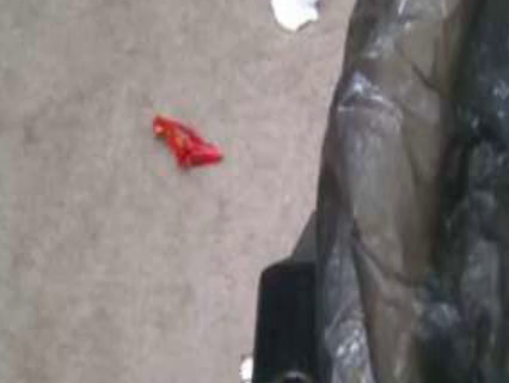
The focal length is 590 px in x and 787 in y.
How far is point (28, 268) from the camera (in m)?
0.584
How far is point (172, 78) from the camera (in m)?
0.713
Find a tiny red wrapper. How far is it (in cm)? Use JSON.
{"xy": [185, 144], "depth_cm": 65.7}
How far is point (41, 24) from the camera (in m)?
0.749
